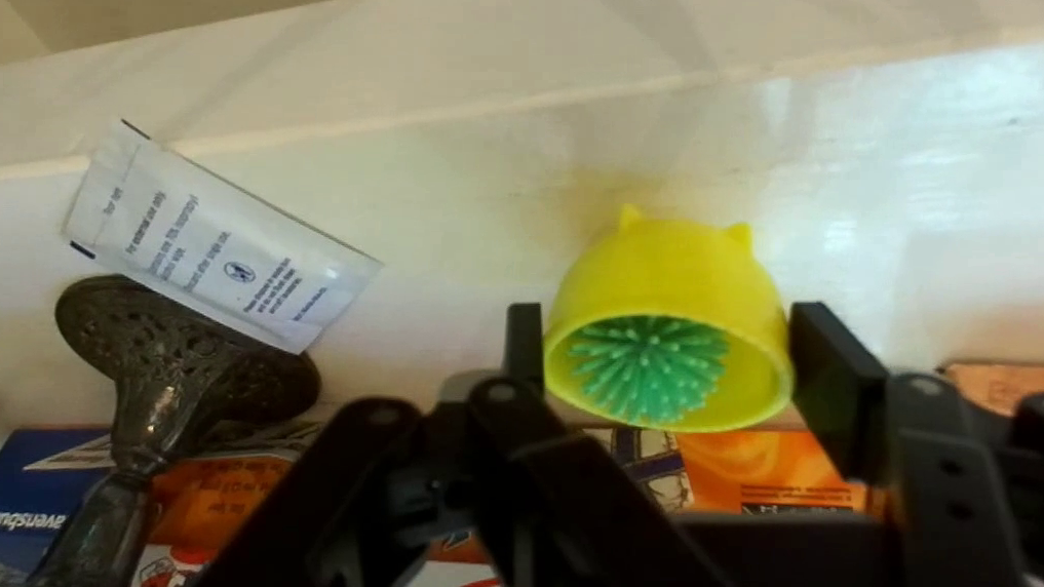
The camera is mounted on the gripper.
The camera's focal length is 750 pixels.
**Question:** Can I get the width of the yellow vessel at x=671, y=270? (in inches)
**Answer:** around 1.8 inches

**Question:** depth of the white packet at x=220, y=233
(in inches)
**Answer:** around 8.2 inches

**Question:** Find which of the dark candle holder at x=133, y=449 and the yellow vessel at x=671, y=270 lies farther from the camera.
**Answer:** the dark candle holder

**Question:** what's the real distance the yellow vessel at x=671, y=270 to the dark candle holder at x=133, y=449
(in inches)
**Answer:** around 7.4 inches

